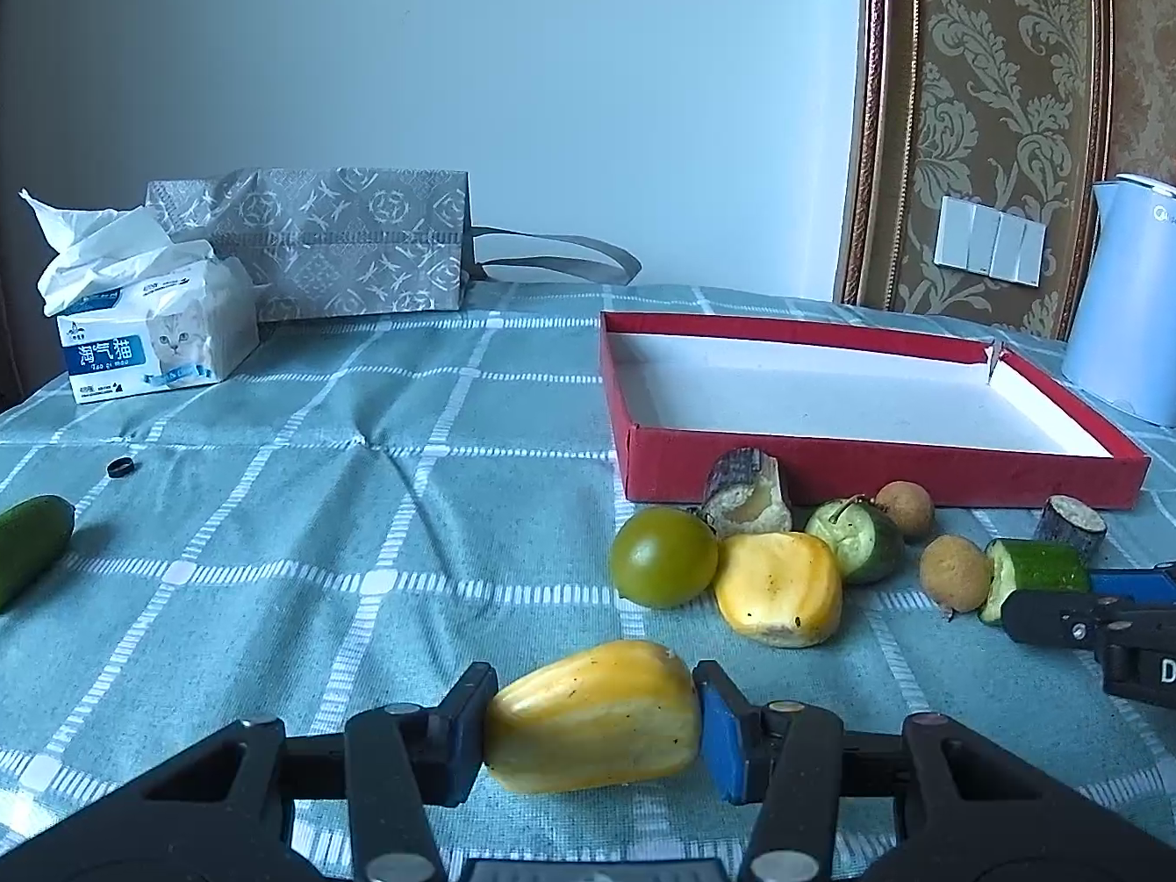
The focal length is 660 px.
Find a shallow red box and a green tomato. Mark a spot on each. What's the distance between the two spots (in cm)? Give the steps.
Shallow red box: at (852, 408), depth ≈ 37.8 cm
Green tomato: at (662, 550), depth ≈ 20.9 cm
Offset across the image ≈ 15.7 cm
Depth offset = 37.8 − 20.9 = 16.9 cm
Distance = √(offset across the image² + depth offset²) = √(15.7² + 16.9²) = 23.1 cm
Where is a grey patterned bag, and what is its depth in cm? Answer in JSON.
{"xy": [330, 241], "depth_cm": 46.6}
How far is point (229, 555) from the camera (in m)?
0.23
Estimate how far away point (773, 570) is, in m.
0.21
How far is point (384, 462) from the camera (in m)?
0.30
